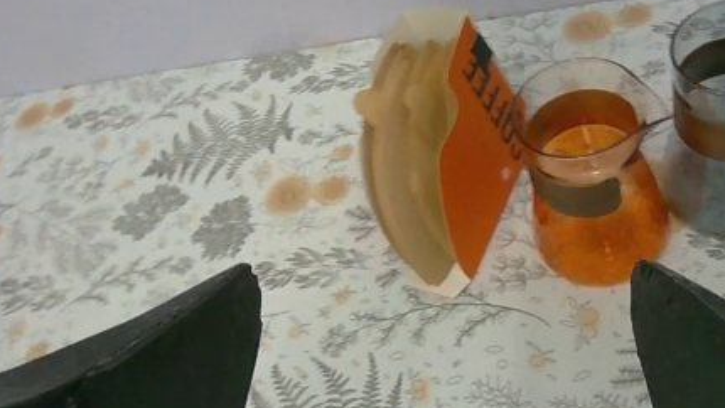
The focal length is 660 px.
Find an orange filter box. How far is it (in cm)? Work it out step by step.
Position in the image: (440, 150)
Edge pixels: (426, 11), (457, 294)
Span in the image = √((457 − 426)² + (294 − 11)²) = 285 px
Real span ≈ 19.1 cm
Depth = focal length × real span ÷ span in the image = 660 × 19.1 ÷ 285 = 44.2 cm
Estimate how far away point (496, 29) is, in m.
0.60
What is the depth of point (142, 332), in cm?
10.0
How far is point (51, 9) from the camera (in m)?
0.65
